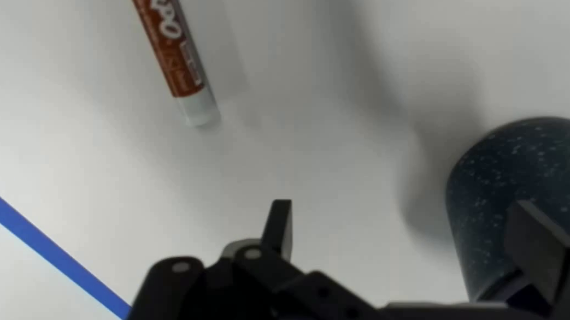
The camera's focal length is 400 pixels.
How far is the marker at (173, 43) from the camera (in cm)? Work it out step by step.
Real size ≈ 2.0 cm
Edges: (153, 52), (192, 36)
Apparent size = √((192 - 153)² + (52 - 36)²) = 42 px
Depth = focal length × real size / apparent size = 400 × 2.0 / 42 = 19.0 cm
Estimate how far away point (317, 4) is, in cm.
18.3
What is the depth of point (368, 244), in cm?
28.5
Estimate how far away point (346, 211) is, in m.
0.266
